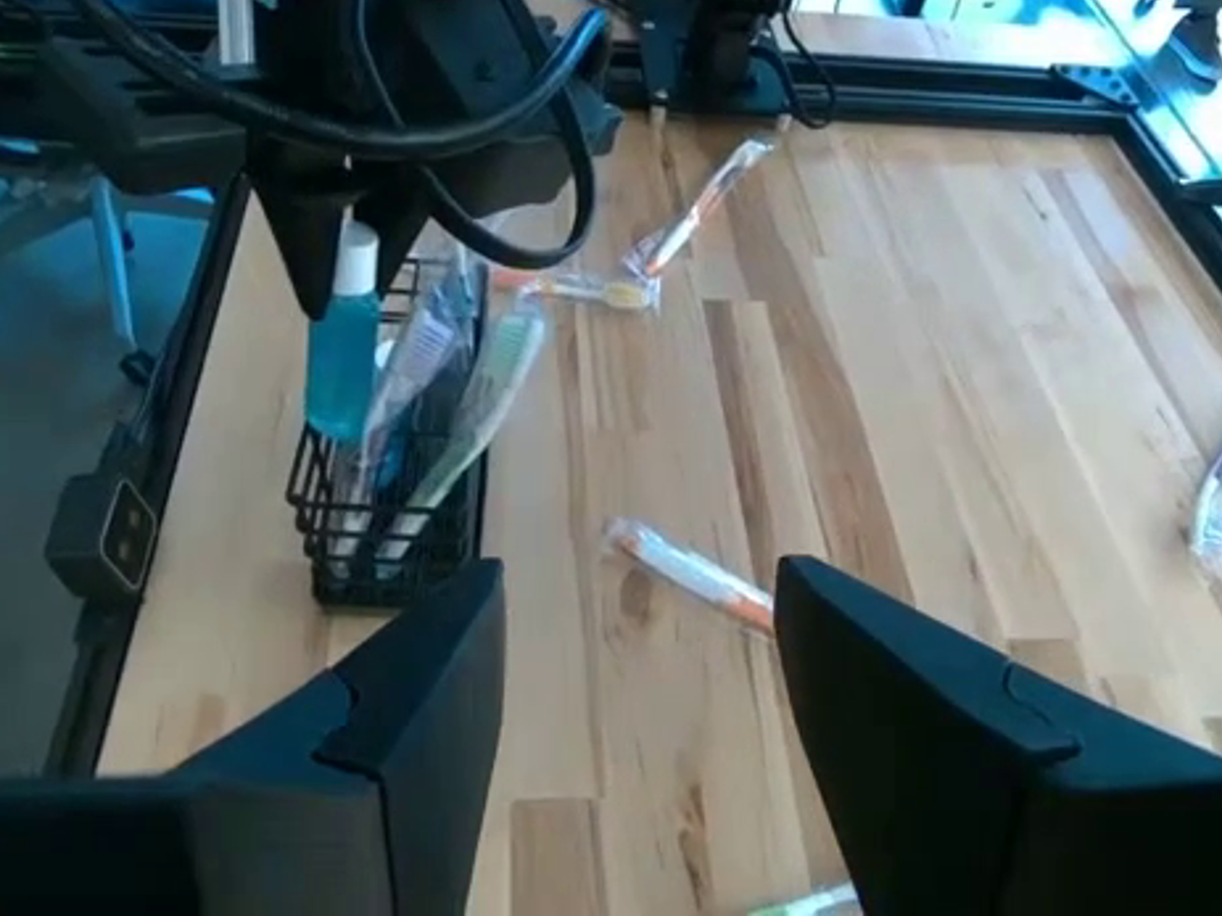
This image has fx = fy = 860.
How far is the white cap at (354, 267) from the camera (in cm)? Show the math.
True span ≈ 2.7 cm
Edge pixels: (354, 220), (354, 294)
Span in the image = 294 − 220 = 74 px
Depth = focal length × true span / span in the image = 860 × 2.7 / 74 = 31.4 cm
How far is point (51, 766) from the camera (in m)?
0.375
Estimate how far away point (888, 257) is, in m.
0.628
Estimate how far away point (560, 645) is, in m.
0.429
